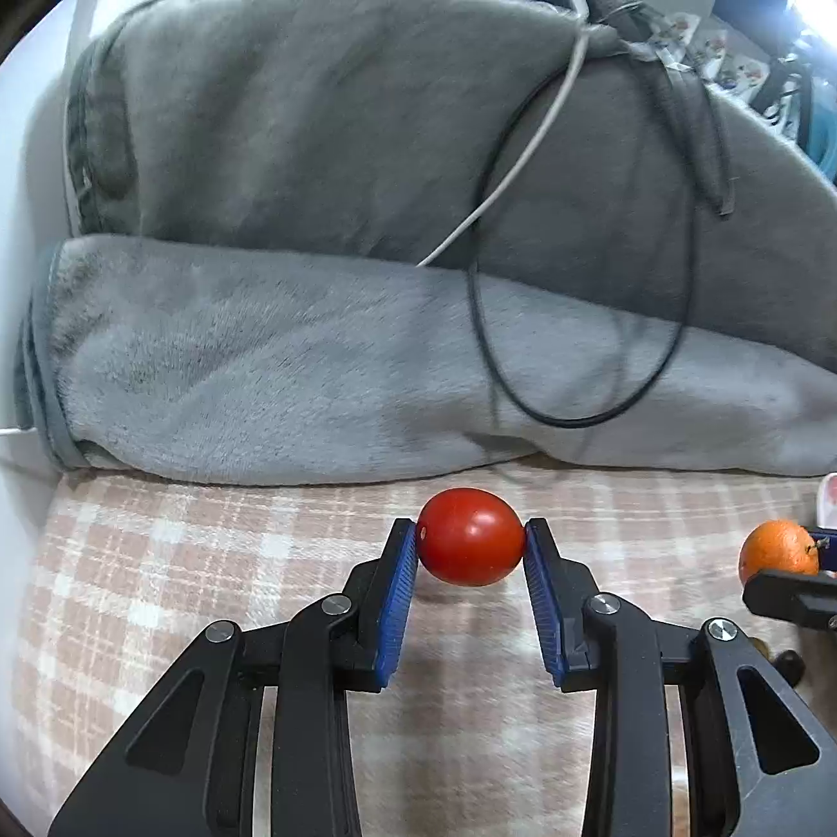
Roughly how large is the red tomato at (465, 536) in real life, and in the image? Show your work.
True size: about 3.1 cm
Edges: (416, 536), (524, 536)
Size in the image = 524 - 416 = 108 px
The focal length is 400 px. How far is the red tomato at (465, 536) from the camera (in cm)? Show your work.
Depth = focal length * true size / size in the image = 400 * 3.1 / 108 = 11.5 cm
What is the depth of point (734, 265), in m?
0.172
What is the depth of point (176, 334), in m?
0.124
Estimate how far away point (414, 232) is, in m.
0.156
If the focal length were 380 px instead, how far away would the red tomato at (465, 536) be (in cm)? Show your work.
Depth = focal length * true size / size in the image = 380 * 3.1 / 108 = 10.9 cm
